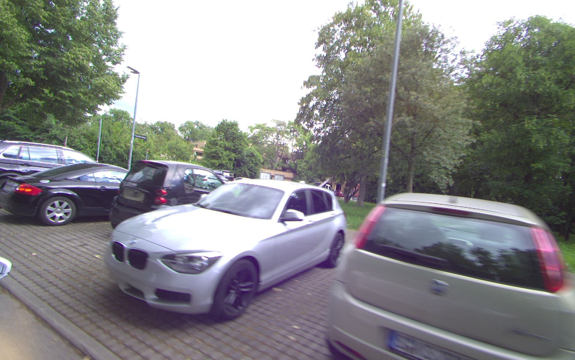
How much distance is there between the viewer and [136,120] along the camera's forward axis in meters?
16.6

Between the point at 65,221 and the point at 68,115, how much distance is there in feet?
37.4

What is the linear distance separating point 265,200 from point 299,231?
1325 mm

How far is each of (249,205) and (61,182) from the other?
4179 mm

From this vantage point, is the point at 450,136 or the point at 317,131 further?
the point at 317,131

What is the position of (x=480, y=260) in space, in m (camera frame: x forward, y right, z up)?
(2.85, 1.85, -0.67)

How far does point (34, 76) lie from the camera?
10893 mm

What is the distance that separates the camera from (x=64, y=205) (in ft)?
20.4

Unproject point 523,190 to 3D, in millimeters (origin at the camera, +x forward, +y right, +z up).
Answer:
(16054, 12728, -138)

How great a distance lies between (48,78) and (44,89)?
10.4 ft

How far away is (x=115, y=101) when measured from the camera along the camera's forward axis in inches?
505

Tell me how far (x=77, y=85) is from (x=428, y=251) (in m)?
15.1

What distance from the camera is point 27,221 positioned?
20.9ft

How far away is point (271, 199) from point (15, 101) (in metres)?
13.0

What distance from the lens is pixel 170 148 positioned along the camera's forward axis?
61699 mm

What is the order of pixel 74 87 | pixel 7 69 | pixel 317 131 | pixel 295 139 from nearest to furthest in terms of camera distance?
pixel 7 69 < pixel 74 87 < pixel 317 131 < pixel 295 139

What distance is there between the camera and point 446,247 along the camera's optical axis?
3810 mm

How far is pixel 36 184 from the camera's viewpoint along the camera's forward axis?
19.5ft

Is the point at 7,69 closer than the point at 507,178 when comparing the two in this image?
Yes

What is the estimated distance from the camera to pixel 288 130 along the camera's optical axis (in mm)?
73075

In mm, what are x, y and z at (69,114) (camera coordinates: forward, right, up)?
(14711, -10944, 3511)

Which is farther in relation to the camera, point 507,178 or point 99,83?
point 507,178

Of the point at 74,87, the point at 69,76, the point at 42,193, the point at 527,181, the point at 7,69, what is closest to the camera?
the point at 42,193
